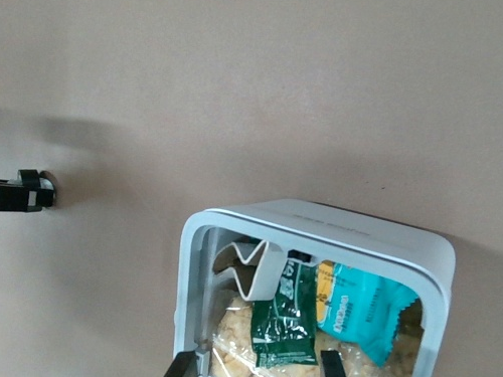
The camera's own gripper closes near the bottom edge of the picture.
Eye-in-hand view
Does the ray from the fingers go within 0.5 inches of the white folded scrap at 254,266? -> no
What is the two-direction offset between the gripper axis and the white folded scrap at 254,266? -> left: 0.005 meters, then up: 0.030 meters
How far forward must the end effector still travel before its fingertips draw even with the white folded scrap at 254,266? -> 0.065 meters
